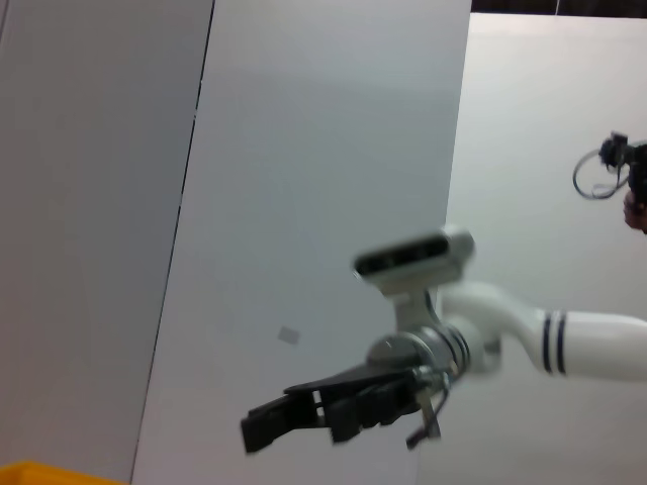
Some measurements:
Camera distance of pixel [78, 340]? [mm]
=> around 723 millimeters
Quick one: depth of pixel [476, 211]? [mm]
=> around 2336 millimeters
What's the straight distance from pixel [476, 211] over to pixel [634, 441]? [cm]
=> around 102.6 centimeters
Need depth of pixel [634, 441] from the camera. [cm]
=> around 229.7 centimeters
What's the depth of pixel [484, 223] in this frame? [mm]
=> around 2326 millimeters
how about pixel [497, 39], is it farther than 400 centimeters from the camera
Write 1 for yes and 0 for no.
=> 0
